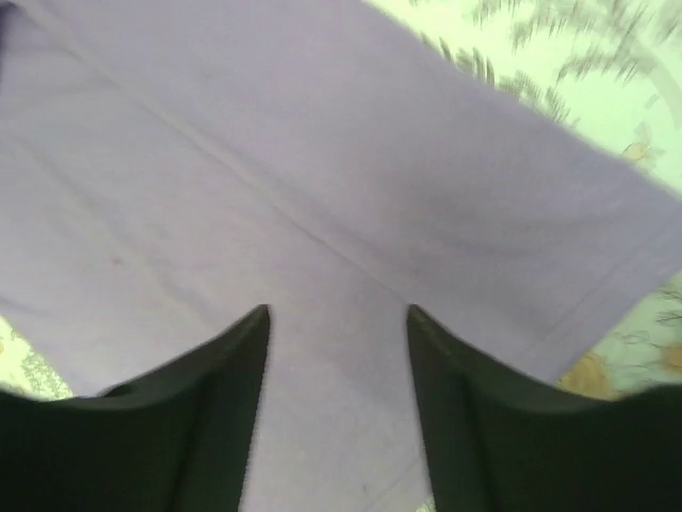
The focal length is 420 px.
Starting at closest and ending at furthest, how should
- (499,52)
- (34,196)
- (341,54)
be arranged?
(499,52), (341,54), (34,196)

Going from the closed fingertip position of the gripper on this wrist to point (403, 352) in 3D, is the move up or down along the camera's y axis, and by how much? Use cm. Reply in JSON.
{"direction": "down", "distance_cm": 3.6}

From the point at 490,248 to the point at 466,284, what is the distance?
0.96 inches

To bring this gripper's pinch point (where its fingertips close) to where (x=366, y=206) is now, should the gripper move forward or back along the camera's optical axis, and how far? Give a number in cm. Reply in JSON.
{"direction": "forward", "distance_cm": 10.0}

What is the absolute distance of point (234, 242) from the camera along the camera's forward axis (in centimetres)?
27.6

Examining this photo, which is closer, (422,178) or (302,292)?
(422,178)

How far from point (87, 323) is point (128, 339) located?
39 mm

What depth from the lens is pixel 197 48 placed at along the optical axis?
26.8 centimetres

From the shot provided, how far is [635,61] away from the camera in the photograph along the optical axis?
0.20 metres

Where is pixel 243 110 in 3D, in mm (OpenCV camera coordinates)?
(-62, -95, 264)

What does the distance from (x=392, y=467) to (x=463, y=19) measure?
0.27 metres

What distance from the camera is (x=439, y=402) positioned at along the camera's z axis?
103mm

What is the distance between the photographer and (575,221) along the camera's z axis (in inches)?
8.58

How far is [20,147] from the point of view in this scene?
318 millimetres

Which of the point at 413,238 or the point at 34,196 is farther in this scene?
the point at 34,196

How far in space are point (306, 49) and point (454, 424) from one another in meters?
0.23

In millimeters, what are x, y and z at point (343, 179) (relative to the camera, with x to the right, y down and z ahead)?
(1, -48, 251)

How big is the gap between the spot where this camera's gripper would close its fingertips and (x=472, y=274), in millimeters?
116

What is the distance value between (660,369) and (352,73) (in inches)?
9.13

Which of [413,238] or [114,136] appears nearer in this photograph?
[413,238]

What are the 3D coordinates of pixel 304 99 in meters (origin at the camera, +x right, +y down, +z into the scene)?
(-0.022, -0.097, 0.252)

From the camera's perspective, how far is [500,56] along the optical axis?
22.0 centimetres

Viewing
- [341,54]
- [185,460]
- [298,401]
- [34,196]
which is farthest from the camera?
[34,196]

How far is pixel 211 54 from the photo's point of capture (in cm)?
26.6

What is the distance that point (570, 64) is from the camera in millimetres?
212

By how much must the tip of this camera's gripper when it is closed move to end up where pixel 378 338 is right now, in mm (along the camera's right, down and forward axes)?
(24, 28, 107)

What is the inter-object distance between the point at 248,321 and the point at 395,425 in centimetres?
16.7
